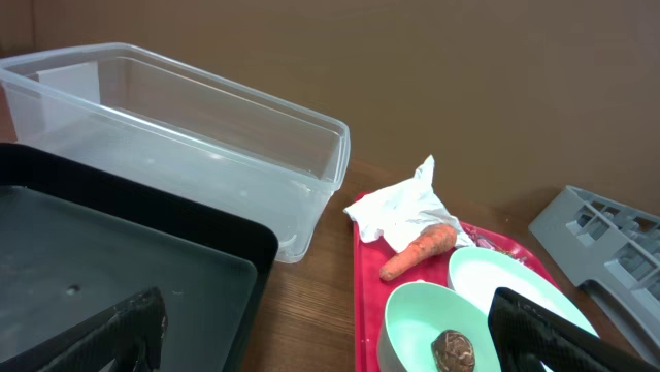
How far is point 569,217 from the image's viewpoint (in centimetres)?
55.2

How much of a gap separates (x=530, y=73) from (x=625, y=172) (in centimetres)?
27.0

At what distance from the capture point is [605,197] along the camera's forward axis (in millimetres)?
622

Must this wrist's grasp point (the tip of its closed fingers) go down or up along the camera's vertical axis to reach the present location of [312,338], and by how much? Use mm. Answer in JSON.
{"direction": "down", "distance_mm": 94}

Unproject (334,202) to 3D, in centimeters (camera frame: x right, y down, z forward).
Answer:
(0.6, 2.2, 47.6)

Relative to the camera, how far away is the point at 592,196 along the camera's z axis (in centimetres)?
60.2

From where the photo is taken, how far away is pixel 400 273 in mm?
368

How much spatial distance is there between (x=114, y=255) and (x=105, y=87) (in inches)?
9.70

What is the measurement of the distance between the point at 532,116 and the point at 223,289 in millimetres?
550

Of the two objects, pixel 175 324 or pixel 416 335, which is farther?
pixel 416 335

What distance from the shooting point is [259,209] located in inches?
12.12

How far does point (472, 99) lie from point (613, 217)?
36.0cm

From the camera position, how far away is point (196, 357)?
0.767ft

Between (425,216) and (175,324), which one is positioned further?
(425,216)

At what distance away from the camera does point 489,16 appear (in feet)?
1.606

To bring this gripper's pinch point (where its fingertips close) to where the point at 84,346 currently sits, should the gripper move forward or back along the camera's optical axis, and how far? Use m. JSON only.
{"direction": "back", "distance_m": 0.030}

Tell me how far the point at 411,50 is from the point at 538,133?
0.267m

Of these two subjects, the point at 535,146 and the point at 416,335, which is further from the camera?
the point at 535,146

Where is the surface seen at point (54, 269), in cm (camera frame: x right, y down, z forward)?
(-20.8, 6.2, 24.9)

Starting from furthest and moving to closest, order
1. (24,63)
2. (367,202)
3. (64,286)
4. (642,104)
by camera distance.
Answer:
1. (642,104)
2. (367,202)
3. (24,63)
4. (64,286)

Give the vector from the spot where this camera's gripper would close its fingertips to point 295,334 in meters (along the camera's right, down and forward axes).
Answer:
(-0.029, 0.090, 0.184)

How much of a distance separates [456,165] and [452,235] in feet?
0.730

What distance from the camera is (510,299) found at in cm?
8.5

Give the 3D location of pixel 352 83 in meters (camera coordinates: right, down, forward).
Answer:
(0.036, -0.172, 0.557)

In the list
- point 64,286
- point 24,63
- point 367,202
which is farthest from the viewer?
point 367,202

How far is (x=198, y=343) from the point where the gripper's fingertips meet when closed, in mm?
192

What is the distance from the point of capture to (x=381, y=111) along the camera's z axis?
578mm
